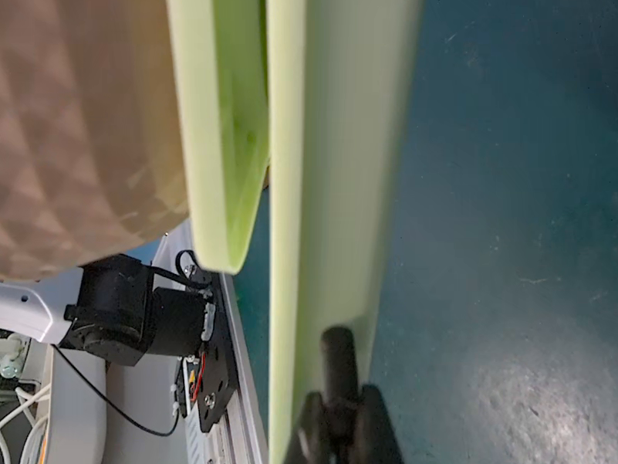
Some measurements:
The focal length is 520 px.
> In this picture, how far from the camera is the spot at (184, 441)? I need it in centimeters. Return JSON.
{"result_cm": 60.2}
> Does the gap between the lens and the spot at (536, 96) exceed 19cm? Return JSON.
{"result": true}
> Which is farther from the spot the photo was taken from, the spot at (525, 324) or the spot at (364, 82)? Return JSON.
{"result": "spot at (525, 324)"}
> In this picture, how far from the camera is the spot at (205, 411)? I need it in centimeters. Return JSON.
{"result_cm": 53.7}
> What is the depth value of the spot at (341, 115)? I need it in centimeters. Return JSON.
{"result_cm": 6.7}
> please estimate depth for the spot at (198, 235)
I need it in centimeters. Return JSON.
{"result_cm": 8.8}
